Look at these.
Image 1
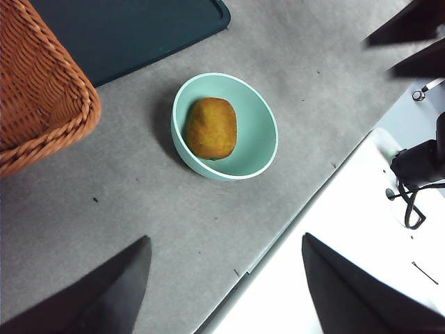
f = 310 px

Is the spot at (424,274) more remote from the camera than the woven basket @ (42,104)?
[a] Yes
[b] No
a
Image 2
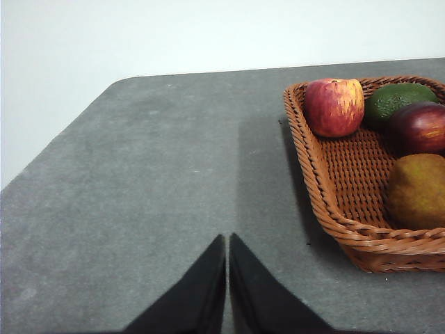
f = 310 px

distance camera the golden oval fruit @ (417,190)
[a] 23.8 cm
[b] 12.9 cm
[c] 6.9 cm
a
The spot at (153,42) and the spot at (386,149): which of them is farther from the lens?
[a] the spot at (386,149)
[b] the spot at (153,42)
b
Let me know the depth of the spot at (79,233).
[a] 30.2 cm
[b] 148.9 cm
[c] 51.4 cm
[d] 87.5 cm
a
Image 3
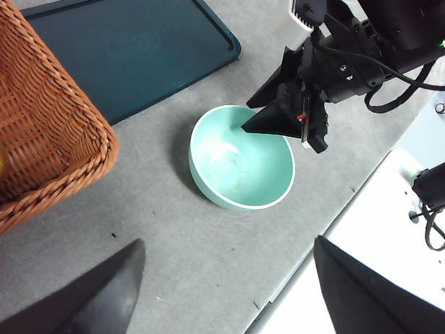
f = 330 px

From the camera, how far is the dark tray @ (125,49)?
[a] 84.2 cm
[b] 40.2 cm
b
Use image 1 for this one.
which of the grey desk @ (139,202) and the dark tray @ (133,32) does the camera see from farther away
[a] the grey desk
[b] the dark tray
b
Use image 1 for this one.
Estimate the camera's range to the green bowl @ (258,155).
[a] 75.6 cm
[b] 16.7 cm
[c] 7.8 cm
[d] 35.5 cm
d
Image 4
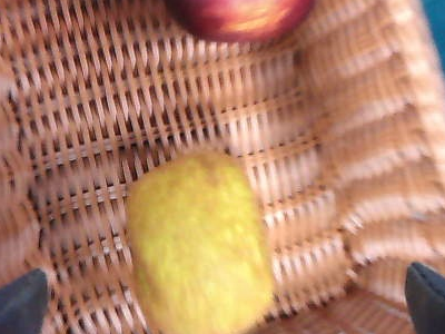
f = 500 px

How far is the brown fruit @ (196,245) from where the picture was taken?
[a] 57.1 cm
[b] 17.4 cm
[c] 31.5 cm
b
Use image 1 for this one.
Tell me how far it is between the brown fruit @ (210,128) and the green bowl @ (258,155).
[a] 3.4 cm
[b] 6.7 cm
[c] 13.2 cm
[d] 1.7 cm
b
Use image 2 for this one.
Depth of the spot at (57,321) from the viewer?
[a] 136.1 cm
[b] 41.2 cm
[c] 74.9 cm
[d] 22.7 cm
d
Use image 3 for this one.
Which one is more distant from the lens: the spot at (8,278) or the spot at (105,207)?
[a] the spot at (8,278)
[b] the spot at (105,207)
b
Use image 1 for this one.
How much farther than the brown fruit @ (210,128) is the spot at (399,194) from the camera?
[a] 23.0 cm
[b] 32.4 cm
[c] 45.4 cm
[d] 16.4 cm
d
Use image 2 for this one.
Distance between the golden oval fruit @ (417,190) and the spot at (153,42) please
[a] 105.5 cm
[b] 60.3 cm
b
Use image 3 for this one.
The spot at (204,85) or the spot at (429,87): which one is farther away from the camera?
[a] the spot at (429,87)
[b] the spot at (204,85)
b
